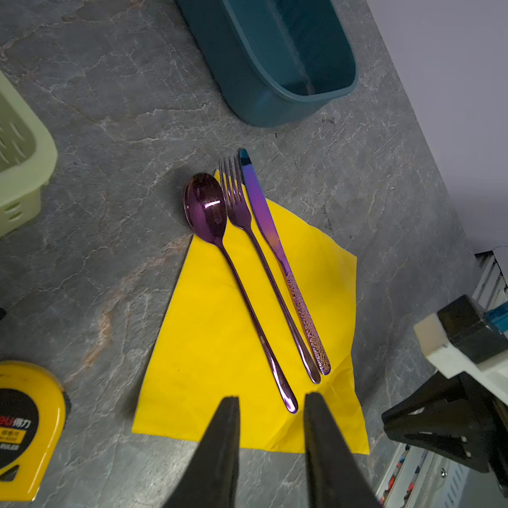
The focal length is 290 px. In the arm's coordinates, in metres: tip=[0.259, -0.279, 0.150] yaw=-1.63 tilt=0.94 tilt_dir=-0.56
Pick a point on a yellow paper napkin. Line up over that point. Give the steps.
Yellow paper napkin: pixel (220, 347)
Going straight down, the gripper lands at: (158, 383)
Offset right in the picture ≈ 0.047 m
Offset up in the picture ≈ 0.022 m
Picture right, in the arm's axes = (cos(yaw), sin(yaw)) = (cos(-1.63), sin(-1.63)) = (-0.059, -0.998)
Picture up, in the arm's axes = (-sin(yaw), cos(yaw)) = (0.998, -0.059)
Move = offset right × picture right + offset up × picture up = 0.047 × (-0.059, -0.998) + 0.022 × (0.998, -0.059) = (0.019, -0.048) m
Target = tip + move = (0.259, -0.279) + (0.019, -0.048) = (0.278, -0.327) m
Distance to move = √(0.019² + (-0.048)²) = 0.052 m
Already lined up (within 0.02 m)? 0.052 ≥ 0.02, so no
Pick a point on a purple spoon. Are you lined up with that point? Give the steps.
Purple spoon: pixel (207, 206)
Going straight down, the gripper lands at: (158, 383)
Offset right in the picture ≈ 0.019 m
Offset up in the picture ≈ 0.122 m
Picture right, in the arm's axes = (cos(yaw), sin(yaw)) = (cos(-1.63), sin(-1.63)) = (-0.059, -0.998)
Picture up, in the arm's axes = (-sin(yaw), cos(yaw)) = (0.998, -0.059)
Move = offset right × picture right + offset up × picture up = 0.019 × (-0.059, -0.998) + 0.122 × (0.998, -0.059) = (0.121, -0.026) m
Target = tip + move = (0.259, -0.279) + (0.121, -0.026) = (0.380, -0.305) m
Distance to move = √(0.121² + (-0.026)²) = 0.124 m
Lined up (within 0.02 m)? 0.124 ≥ 0.02, so no
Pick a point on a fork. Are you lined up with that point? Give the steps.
Fork: pixel (236, 198)
Going straight down, the gripper lands at: (158, 383)
Offset right in the picture ≈ 0.052 m
Offset up in the picture ≈ 0.146 m
Picture right, in the arm's axes = (cos(yaw), sin(yaw)) = (cos(-1.63), sin(-1.63)) = (-0.059, -0.998)
Picture up, in the arm's axes = (-sin(yaw), cos(yaw)) = (0.998, -0.059)
Move = offset right × picture right + offset up × picture up = 0.052 × (-0.059, -0.998) + 0.146 × (0.998, -0.059) = (0.143, -0.061) m
Target = tip + move = (0.259, -0.279) + (0.143, -0.061) = (0.402, -0.340) m
Distance to move = √(0.143² + (-0.061)²) = 0.155 m
Lined up (within 0.02 m)? 0.155 ≥ 0.02, so no
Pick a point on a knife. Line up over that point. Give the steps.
Knife: pixel (262, 206)
Going straight down, the gripper lands at: (158, 383)
Offset right in the picture ≈ 0.081 m
Offset up in the picture ≈ 0.146 m
Picture right, in the arm's axes = (cos(yaw), sin(yaw)) = (cos(-1.63), sin(-1.63)) = (-0.059, -0.998)
Picture up, in the arm's axes = (-sin(yaw), cos(yaw)) = (0.998, -0.059)
Move = offset right × picture right + offset up × picture up = 0.081 × (-0.059, -0.998) + 0.146 × (0.998, -0.059) = (0.141, -0.089) m
Target = tip + move = (0.259, -0.279) + (0.141, -0.089) = (0.400, -0.368) m
Distance to move = √(0.141² + (-0.089)²) = 0.167 m
Already lined up (within 0.02 m)? 0.167 ≥ 0.02, so no
